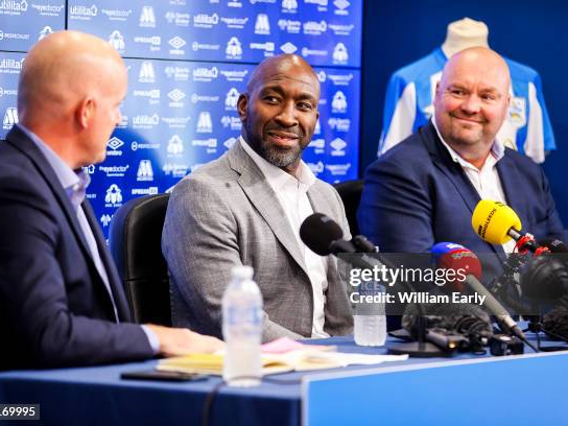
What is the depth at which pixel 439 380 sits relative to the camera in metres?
2.58

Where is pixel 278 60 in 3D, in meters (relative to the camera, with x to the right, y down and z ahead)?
(-0.02, -0.57, 3.99)

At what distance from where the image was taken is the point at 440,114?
4.55m

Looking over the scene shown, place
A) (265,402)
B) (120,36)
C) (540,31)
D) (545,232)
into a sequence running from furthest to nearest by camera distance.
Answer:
1. (540,31)
2. (120,36)
3. (545,232)
4. (265,402)

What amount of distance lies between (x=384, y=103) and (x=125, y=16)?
200cm

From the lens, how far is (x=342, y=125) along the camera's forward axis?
24.3 feet

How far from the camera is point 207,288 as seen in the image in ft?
11.4

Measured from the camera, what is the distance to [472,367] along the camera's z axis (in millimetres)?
2658

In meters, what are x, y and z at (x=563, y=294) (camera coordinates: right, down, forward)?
(0.82, 0.24, 3.16)

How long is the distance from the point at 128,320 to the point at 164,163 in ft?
12.1

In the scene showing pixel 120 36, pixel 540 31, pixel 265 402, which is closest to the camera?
pixel 265 402

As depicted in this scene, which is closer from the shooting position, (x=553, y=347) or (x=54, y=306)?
(x=54, y=306)

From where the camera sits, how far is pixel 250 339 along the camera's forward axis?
7.50 ft

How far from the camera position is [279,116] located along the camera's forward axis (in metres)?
3.97

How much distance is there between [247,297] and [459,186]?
7.25ft

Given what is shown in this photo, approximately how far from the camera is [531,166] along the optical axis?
15.4ft

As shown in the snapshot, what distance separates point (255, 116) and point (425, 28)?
12.9ft

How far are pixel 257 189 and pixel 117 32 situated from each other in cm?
293

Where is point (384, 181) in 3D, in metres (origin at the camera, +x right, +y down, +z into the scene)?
(0.41, -0.13, 4.41)

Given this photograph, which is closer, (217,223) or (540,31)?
(217,223)

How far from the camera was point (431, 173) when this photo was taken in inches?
172

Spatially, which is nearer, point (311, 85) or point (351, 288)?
point (351, 288)

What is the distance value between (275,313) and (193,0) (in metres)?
3.47
